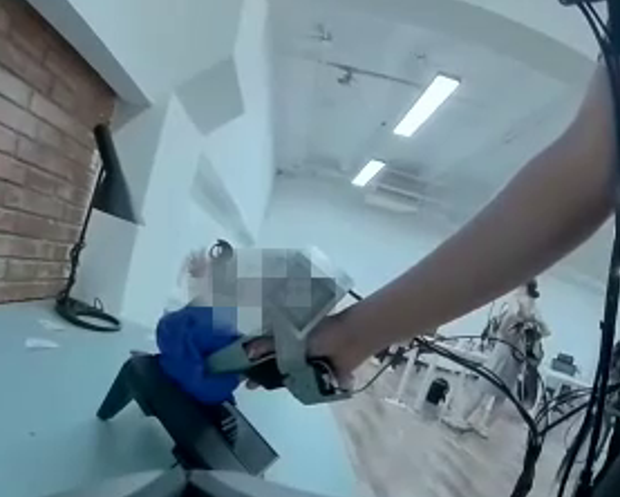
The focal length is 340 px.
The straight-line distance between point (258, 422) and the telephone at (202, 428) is twenty-one centimetres.
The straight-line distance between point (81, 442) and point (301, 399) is twenty-five centimetres.
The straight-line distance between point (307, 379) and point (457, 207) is six hundred forty-one centimetres.
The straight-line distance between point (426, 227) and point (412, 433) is three hundred fifty-eight centimetres.
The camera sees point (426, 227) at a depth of six hundred nine centimetres.
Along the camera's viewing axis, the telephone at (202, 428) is thirty-two centimetres out.
